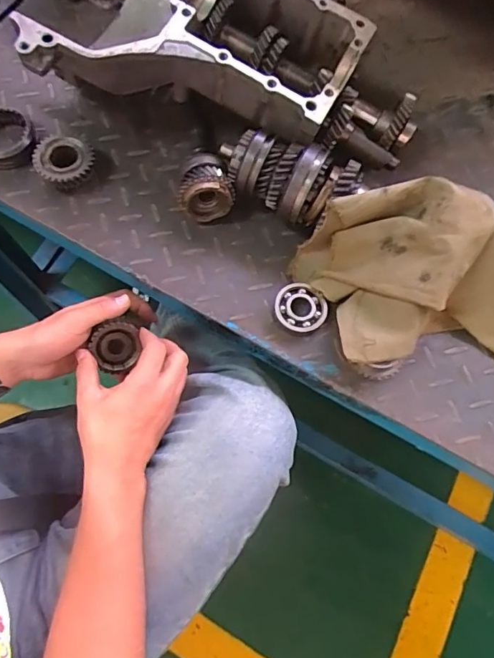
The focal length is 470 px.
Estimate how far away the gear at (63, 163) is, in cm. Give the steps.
Endpoints: (31, 161), (95, 161)
Actual size ≈ 7.1 cm
Apparent size = 95 − 31 = 64 px
Depth = focal length × actual size / apparent size = 470 × 7.1 / 64 = 52.1 cm
